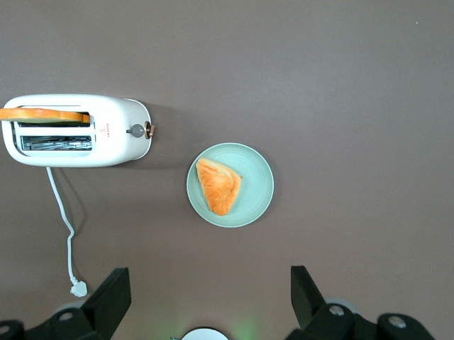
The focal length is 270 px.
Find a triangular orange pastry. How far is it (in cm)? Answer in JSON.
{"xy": [218, 185], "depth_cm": 59.7}
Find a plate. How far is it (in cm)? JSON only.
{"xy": [259, 205], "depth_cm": 63.8}
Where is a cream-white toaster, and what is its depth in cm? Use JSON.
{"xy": [114, 145], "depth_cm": 47.8}
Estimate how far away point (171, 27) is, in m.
0.594
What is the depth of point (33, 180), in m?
0.656
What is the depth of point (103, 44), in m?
0.603
